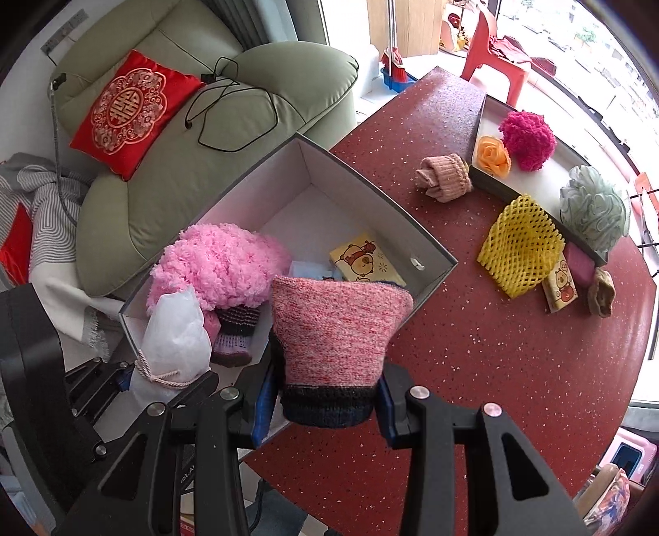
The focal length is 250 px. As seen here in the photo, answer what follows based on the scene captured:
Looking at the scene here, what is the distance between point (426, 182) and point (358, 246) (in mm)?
113

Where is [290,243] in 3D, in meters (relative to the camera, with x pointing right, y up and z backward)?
(-0.040, 0.048, -0.311)

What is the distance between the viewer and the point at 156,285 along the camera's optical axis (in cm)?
19.6

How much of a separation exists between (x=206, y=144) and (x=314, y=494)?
703mm

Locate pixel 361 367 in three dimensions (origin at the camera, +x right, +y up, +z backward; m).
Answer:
(0.014, -0.031, -0.086)

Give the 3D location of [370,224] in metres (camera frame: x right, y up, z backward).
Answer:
(0.053, 0.065, -0.280)

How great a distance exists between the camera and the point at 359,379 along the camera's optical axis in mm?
85

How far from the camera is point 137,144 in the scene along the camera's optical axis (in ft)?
1.817

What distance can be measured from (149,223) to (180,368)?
53.6cm

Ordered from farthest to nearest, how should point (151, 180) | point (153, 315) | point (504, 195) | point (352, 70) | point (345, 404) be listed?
point (151, 180), point (352, 70), point (504, 195), point (153, 315), point (345, 404)

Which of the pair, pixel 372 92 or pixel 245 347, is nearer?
pixel 245 347

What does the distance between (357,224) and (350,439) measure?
257mm

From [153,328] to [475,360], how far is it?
12.55 inches

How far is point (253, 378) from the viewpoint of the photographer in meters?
0.086

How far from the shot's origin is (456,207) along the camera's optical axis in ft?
0.962

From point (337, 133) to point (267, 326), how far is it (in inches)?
23.52

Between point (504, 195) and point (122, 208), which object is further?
point (122, 208)

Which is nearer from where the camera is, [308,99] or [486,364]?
[486,364]

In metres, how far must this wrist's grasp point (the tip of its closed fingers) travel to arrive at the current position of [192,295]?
0.097

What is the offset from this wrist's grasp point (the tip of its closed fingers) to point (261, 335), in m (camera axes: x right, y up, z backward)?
(-0.073, -0.027, -0.159)

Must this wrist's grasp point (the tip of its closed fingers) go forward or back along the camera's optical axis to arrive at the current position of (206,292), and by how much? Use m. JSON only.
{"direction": "forward", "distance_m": 0.077}

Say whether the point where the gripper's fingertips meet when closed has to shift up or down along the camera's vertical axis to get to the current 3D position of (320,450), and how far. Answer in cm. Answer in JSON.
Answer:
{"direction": "down", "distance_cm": 16.5}

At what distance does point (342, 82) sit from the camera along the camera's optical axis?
48.9cm

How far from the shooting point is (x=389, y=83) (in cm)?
102.2

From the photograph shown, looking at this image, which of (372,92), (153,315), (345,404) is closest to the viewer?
(345,404)

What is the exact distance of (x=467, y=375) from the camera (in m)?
0.248

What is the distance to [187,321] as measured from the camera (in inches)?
5.74
